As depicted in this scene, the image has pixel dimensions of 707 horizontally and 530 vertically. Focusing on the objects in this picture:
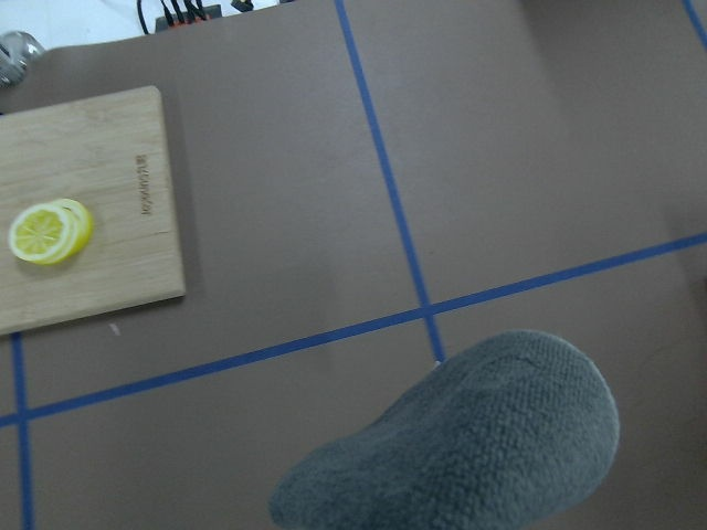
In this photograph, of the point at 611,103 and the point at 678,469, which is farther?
the point at 611,103

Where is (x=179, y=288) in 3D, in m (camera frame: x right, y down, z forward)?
(-0.170, 0.025, 0.497)

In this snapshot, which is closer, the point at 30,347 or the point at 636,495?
the point at 636,495

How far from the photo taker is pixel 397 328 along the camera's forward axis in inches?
19.63

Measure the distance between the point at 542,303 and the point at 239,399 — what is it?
0.309 metres

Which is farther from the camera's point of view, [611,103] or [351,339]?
[611,103]

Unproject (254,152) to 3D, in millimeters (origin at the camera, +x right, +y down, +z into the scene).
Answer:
(-108, -119, 552)

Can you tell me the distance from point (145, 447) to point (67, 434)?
0.074m

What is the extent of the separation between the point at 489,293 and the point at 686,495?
0.248 m

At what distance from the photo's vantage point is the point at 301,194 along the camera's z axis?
1.764 ft

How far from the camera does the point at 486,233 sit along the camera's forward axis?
0.525 m

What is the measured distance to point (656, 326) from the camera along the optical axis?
498 millimetres

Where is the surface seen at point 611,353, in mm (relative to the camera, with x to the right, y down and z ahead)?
(247, 87, 491)

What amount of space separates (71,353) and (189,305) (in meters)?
0.120

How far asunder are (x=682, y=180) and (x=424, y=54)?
310 mm

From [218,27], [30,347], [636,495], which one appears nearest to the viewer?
[636,495]

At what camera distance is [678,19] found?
0.598m

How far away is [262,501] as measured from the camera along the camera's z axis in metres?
0.456

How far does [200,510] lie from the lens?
45.4 centimetres

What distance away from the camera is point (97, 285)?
49.6 cm

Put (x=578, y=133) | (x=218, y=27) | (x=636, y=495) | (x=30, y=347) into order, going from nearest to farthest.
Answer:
(x=636, y=495), (x=30, y=347), (x=578, y=133), (x=218, y=27)

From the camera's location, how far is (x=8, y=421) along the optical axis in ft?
1.560

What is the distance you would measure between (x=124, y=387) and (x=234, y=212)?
200mm
